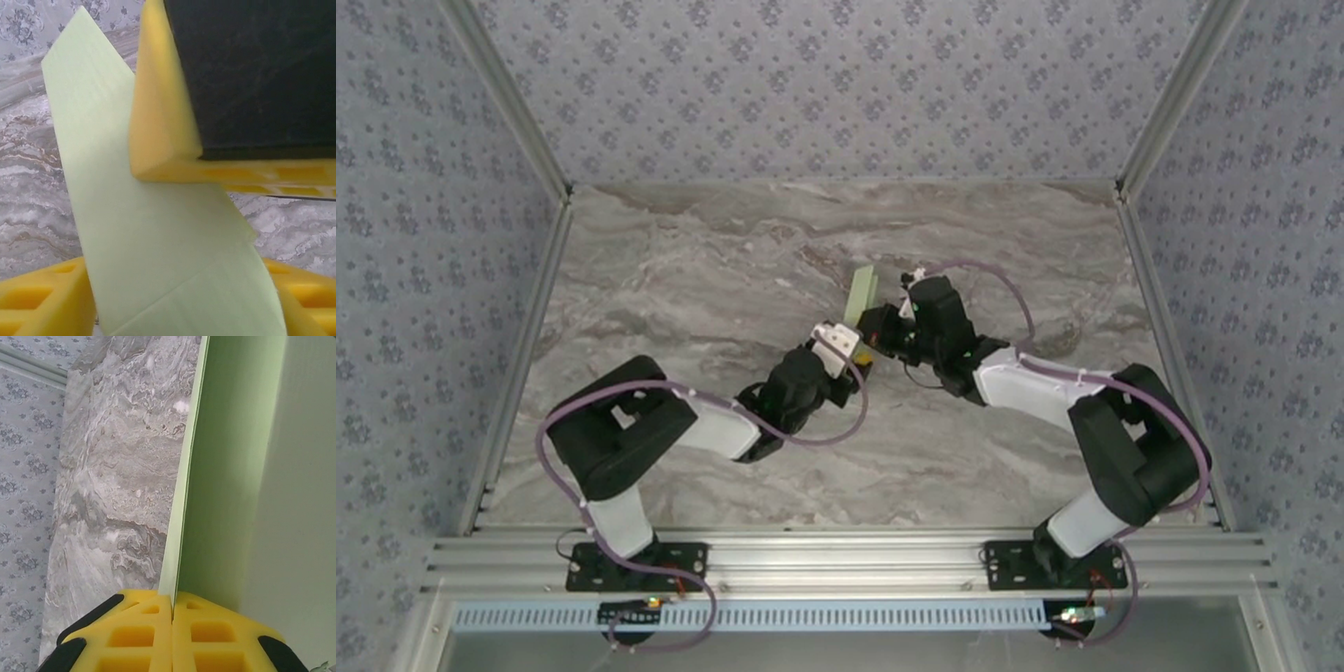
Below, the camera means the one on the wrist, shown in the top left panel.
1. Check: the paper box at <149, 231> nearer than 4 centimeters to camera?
No.
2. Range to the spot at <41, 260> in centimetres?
Along the camera's viewing axis, the spot at <41, 260> is 18.2 centimeters out.
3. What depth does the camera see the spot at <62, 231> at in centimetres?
The distance between the camera and the spot at <62, 231> comes out to 19.7 centimeters.
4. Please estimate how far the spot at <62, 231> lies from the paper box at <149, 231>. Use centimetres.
The spot at <62, 231> and the paper box at <149, 231> are 15.3 centimeters apart.
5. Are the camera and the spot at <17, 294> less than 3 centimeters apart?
No.
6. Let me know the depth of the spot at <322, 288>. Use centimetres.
The spot at <322, 288> lies at roughly 6.8 centimeters from the camera.
